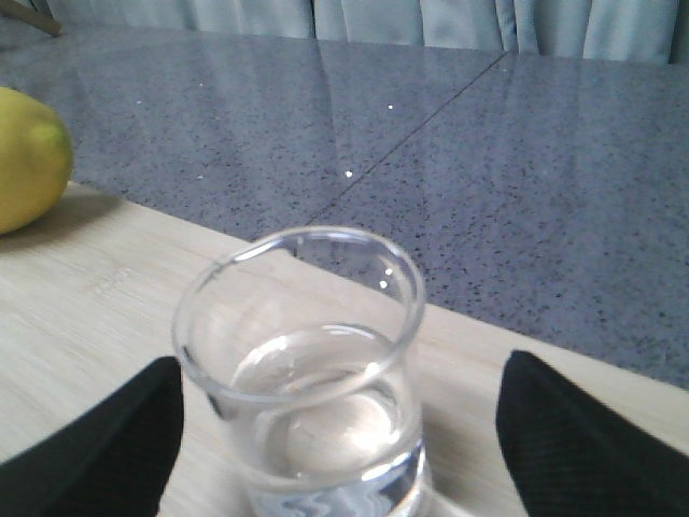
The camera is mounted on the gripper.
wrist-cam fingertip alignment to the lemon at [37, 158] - Left by 131 mm, up by 26 mm.
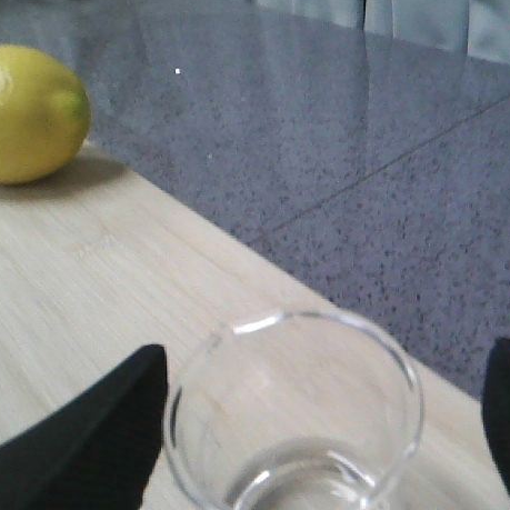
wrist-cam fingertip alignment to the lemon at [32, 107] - Left by 136 mm, up by 36 mm.
